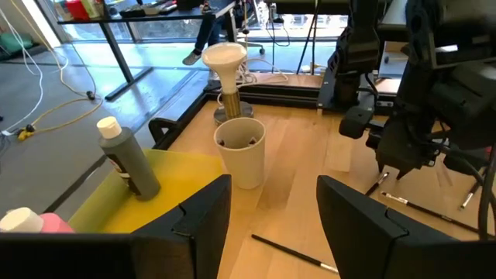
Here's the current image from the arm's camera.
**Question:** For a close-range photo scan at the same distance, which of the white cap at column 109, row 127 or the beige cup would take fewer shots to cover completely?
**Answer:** The white cap

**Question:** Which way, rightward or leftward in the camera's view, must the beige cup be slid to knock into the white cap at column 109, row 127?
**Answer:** Leftward

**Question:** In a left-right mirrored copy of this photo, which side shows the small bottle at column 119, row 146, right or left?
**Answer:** Right

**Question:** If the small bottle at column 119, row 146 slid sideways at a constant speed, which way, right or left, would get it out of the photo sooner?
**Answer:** Left

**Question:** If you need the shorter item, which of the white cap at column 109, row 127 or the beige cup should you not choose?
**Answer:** The beige cup

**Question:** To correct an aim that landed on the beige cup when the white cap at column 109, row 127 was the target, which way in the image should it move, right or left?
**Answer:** Left

